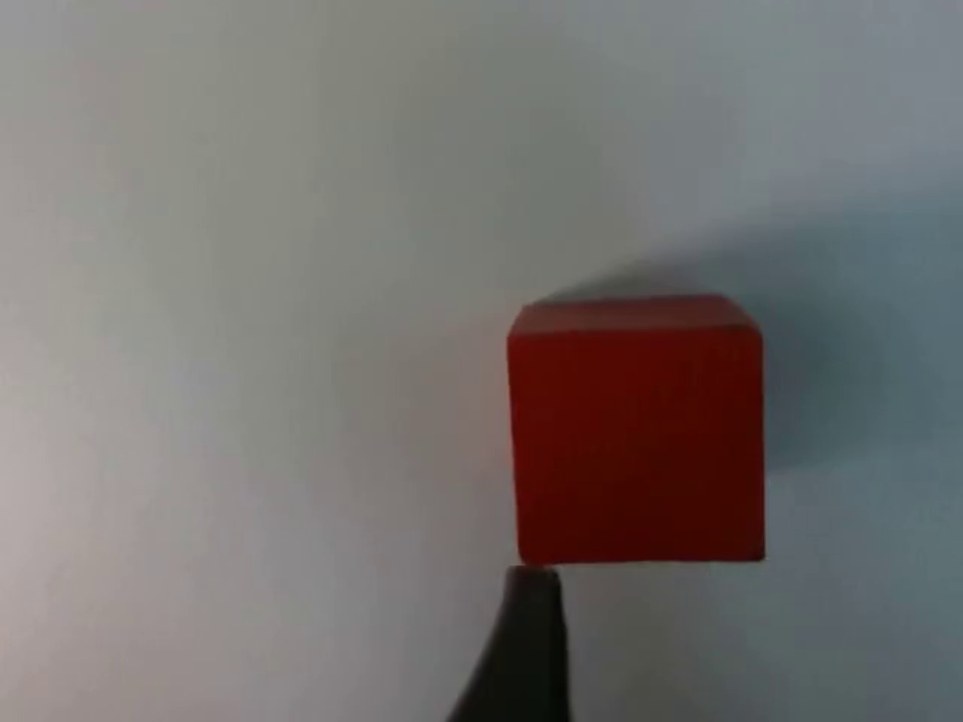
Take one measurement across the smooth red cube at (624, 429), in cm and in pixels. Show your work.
Actual span ≈ 4.8 cm
Endpoints: (512, 431), (761, 427)
Apparent span = sqrt((761 - 512)^2 + (431 - 427)^2) = 249 px
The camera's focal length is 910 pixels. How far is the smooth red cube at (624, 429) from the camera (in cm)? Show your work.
Distance = focal length * actual span / apparent span = 910 * 4.8 / 249 = 17.5 cm
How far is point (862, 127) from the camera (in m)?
0.213
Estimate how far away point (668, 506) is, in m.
0.179
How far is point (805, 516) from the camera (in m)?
0.228
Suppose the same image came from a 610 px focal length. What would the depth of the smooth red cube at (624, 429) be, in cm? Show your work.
Distance = focal length * actual span / apparent span = 610 * 4.8 / 249 = 11.8 cm
